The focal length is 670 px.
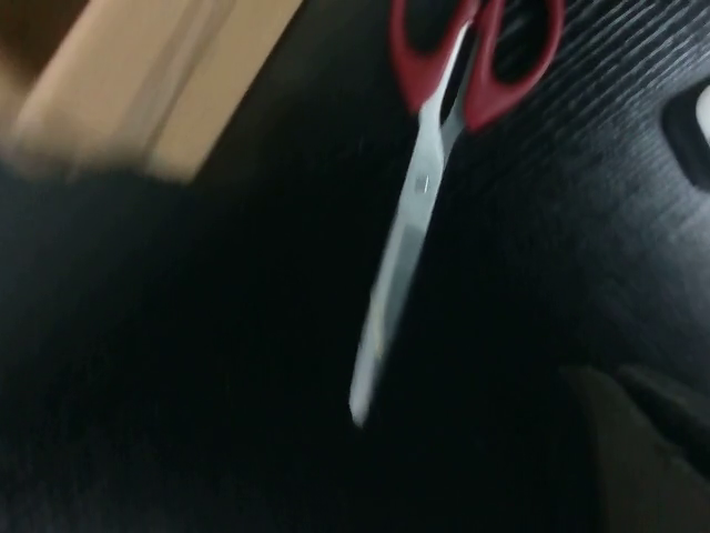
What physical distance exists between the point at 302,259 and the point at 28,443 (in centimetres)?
12.8

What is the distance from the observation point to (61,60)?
125mm

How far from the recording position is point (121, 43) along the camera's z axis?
130mm

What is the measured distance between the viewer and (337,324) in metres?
0.259

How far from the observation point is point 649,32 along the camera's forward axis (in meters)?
0.254

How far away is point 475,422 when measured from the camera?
0.259m

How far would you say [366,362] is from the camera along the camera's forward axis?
0.259 metres

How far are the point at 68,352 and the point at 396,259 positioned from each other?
0.432ft

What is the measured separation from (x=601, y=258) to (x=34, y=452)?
0.756ft

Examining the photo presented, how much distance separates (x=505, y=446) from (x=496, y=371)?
0.096ft

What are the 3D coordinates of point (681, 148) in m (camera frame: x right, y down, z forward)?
(0.124, -0.050, 0.255)

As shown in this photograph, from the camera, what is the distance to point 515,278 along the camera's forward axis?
0.257 metres

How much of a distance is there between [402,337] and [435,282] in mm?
25

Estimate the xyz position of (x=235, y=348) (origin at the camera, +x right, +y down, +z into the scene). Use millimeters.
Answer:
(-45, 26, 261)

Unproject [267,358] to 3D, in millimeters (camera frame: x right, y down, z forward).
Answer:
(-32, 30, 260)

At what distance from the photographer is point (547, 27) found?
0.821ft

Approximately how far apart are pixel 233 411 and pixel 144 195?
9.0cm

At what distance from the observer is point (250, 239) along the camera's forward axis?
0.259m
